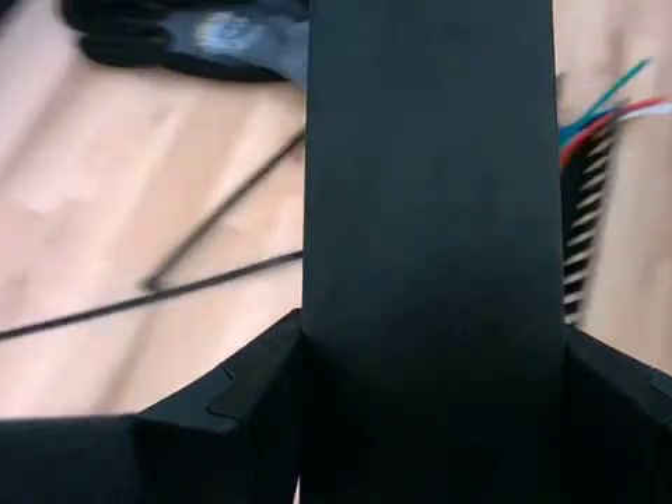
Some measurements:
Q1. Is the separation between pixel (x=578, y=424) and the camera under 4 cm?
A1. No.

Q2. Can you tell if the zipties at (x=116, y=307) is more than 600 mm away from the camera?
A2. No.

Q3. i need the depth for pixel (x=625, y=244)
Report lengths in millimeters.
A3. Looks like 301 mm.

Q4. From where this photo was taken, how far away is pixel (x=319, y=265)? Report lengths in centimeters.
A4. Around 8.8 cm.

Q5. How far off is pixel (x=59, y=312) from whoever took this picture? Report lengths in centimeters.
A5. The depth is 28.2 cm.

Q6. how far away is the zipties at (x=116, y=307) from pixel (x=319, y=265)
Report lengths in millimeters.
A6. Approximately 235 mm.

